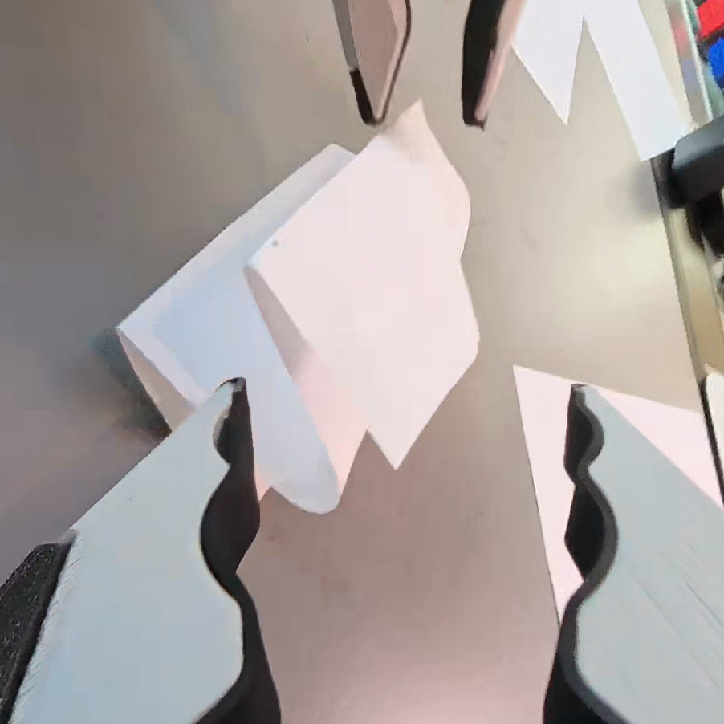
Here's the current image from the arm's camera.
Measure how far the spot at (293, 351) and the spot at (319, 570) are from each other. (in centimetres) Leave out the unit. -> 8.0
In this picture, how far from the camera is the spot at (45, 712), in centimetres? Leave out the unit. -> 6.6
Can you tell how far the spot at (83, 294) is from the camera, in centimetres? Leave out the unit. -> 19.5
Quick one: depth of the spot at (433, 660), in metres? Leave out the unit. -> 0.232
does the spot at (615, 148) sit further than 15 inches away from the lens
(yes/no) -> Yes.
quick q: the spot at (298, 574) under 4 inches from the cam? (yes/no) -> No.
